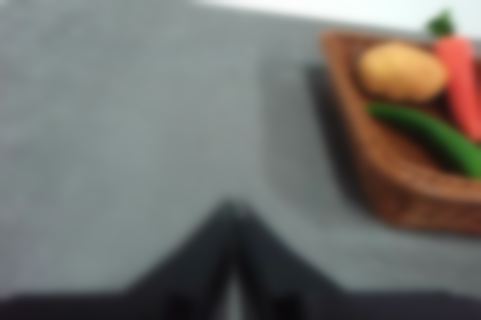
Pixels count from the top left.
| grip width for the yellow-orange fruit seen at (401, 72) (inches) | 2.4 |
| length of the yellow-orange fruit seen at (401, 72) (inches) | 3.7 |
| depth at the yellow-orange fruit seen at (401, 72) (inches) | 17.2 |
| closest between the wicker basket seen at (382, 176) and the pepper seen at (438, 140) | wicker basket |
